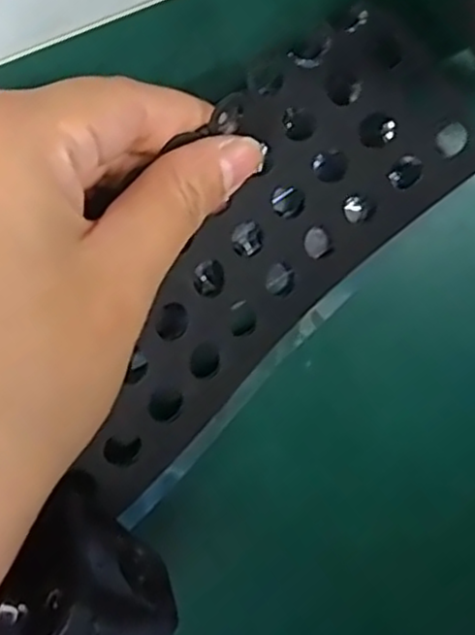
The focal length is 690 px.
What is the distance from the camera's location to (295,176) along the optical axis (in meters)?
0.177

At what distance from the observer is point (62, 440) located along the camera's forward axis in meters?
0.119

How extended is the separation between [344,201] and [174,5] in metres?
0.068

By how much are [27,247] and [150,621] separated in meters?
0.080

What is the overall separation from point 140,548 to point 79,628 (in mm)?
27

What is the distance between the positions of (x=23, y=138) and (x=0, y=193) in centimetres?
1.2

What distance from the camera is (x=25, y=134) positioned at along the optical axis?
115mm

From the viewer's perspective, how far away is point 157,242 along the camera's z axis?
14.2 centimetres

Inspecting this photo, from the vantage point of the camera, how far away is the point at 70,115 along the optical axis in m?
0.123

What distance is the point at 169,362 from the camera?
174 mm

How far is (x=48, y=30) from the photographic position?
166mm

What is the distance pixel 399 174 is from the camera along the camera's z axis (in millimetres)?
184

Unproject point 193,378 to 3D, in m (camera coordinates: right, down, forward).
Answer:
(-0.012, 0.013, 0.178)

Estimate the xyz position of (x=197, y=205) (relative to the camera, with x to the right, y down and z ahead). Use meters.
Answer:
(-0.009, -0.025, 0.151)

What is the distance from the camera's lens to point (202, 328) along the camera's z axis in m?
0.176

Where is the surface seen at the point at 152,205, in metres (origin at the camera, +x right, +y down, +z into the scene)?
(-0.018, -0.024, 0.143)

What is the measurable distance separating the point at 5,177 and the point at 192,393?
0.082m

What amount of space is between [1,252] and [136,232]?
0.114 feet
